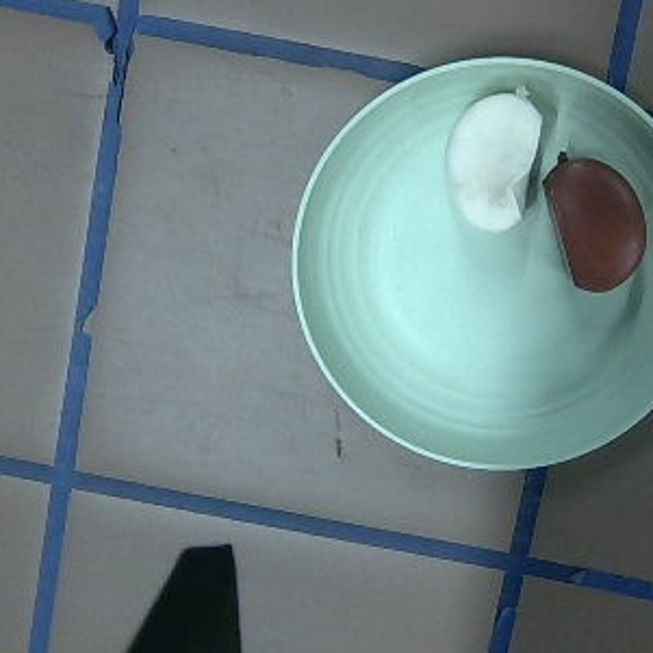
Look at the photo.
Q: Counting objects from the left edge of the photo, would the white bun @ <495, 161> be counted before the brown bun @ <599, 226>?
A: yes
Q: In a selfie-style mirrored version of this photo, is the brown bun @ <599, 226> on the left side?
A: yes
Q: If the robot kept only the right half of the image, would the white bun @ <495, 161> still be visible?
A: yes
